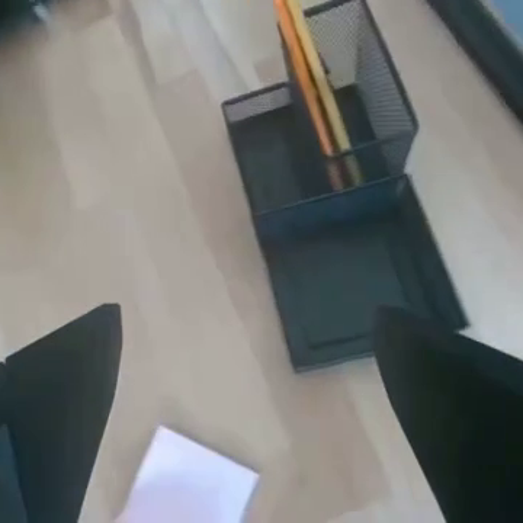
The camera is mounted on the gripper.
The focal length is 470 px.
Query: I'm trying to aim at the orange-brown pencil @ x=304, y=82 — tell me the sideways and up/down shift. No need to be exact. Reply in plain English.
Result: Move 5cm right and 6cm up to align with the orange-brown pencil @ x=304, y=82.
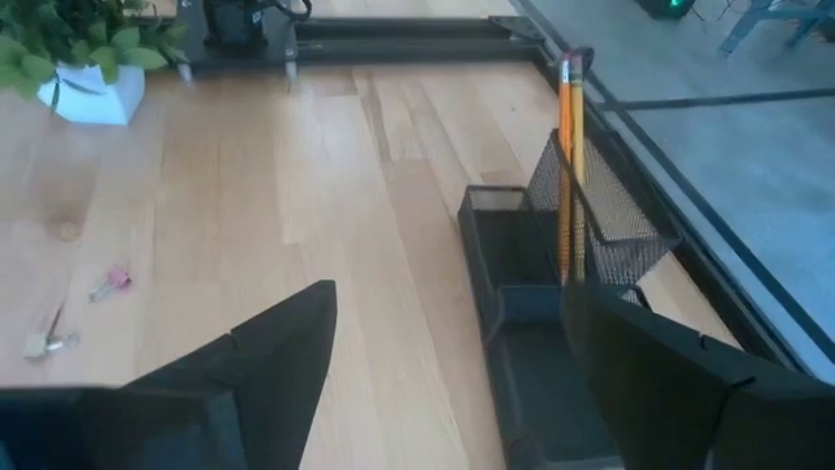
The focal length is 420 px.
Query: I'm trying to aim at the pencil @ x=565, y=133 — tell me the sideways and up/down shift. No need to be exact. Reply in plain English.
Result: Move 9cm right and 2cm up to align with the pencil @ x=565, y=133.
